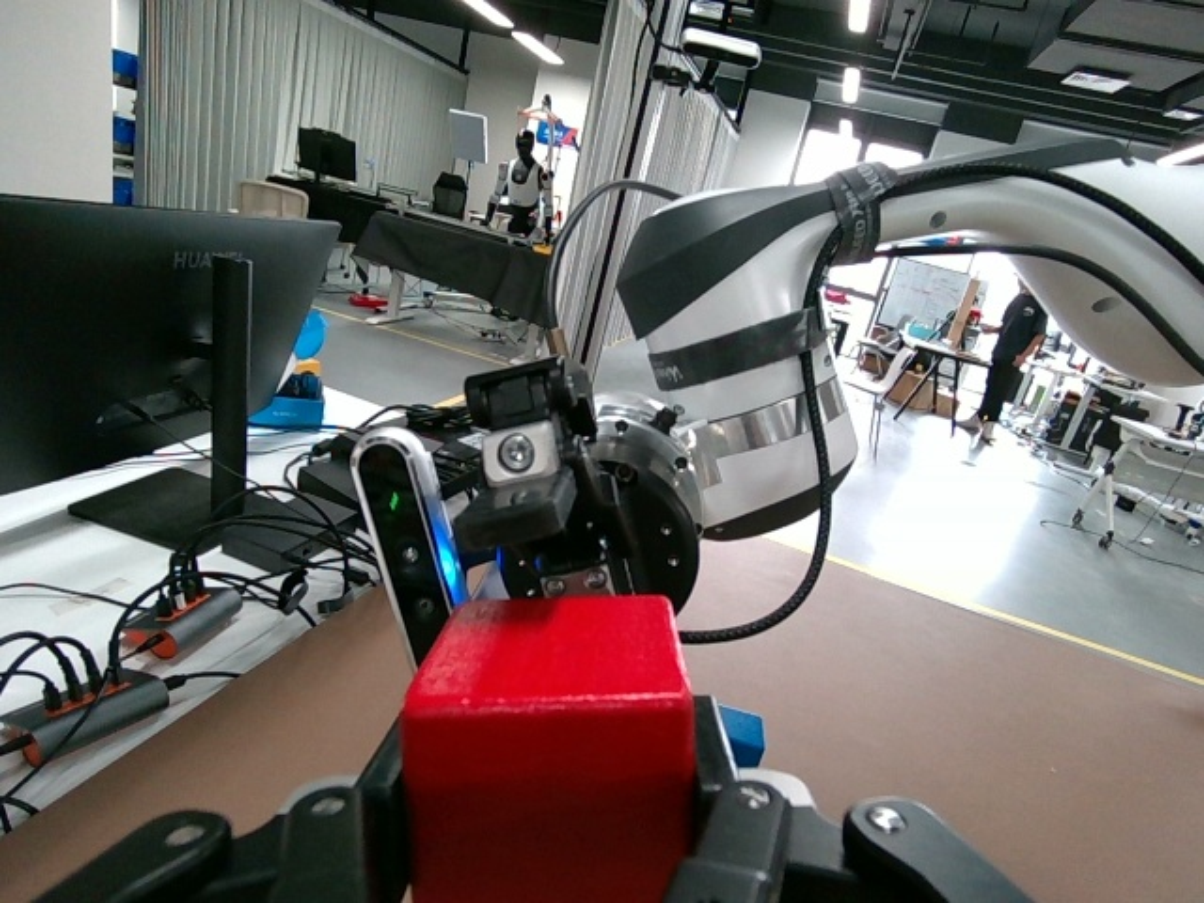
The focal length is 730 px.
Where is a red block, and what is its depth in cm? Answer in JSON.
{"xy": [550, 706], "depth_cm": 12.3}
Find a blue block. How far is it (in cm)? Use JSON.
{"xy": [745, 728], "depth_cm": 65.7}
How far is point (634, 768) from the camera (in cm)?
12.4
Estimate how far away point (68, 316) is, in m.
0.717
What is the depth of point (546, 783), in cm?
12.4
